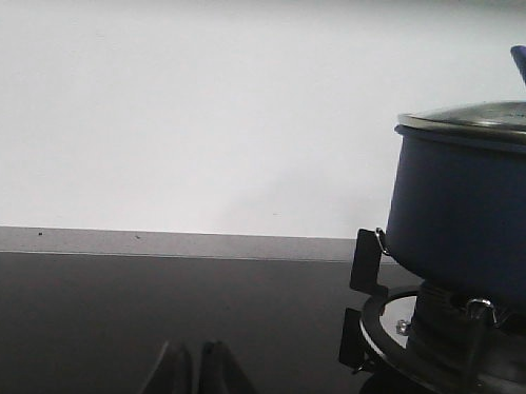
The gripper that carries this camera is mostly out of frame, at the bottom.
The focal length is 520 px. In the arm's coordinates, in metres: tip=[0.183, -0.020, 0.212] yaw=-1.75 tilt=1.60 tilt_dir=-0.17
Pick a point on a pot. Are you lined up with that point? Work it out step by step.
Pot: at (461, 231)
Where the gripper would land if it went straight down: below the picture
Error right in the picture ≈ 0.145 m
Error up in the picture ≈ 0.168 m
Picture right, in the arm's axes = (cos(yaw), sin(yaw)) = (cos(-1.75), sin(-1.75)) = (-0.178, -0.984)
Picture up, in the arm's axes = (-sin(yaw), cos(yaw)) = (0.984, -0.178)
Move = error right · picture right + error up · picture up = 0.145 · (-0.178, -0.984) + 0.168 · (0.984, -0.178) = (0.140, -0.173) m
New position = tip + move = (0.183, -0.020) + (0.140, -0.173) = (0.323, -0.193) m
Length of the move = √(0.140² + (-0.173)²) = 0.223 m
Lined up (within 0.02 m)? 0.223 ≥ 0.02, so no
